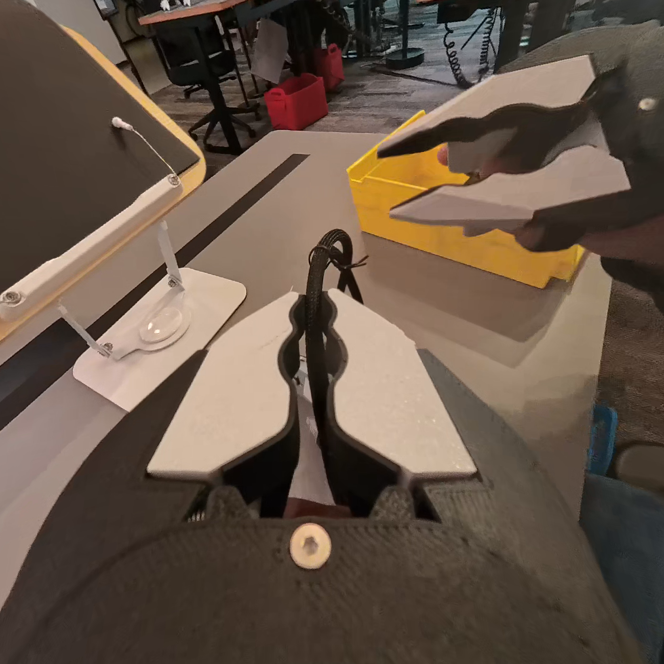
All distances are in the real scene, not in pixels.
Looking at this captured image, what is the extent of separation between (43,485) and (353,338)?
429mm

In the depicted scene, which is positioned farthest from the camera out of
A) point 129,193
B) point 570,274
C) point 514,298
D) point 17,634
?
point 514,298

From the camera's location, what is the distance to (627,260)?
0.227 metres

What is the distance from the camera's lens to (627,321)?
1.158 metres

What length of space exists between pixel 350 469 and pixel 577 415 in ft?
1.078

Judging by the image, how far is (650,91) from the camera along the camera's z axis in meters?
0.150

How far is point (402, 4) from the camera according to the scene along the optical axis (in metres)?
3.121

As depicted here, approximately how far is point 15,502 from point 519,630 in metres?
0.479

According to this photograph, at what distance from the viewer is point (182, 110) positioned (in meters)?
3.509

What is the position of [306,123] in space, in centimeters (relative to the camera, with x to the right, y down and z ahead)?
(-21.9, -170.9, 259.3)

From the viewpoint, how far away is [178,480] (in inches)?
2.42

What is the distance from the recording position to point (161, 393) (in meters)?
0.078

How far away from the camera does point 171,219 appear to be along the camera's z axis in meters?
0.641

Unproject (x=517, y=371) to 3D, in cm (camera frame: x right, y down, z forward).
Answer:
(18.6, 3.9, 34.7)

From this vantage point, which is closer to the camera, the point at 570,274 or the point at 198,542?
the point at 198,542

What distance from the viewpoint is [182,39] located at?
2286 mm

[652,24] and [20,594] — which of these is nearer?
[20,594]

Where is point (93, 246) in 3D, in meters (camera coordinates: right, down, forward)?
(-0.223, -0.080, 0.286)

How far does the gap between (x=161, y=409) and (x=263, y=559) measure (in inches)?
1.66

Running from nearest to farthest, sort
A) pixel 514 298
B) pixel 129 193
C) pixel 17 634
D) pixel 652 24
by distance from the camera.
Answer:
pixel 17 634
pixel 652 24
pixel 129 193
pixel 514 298

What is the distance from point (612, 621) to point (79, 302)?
671 mm

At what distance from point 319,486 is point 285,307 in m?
0.242

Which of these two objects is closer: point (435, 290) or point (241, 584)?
point (241, 584)
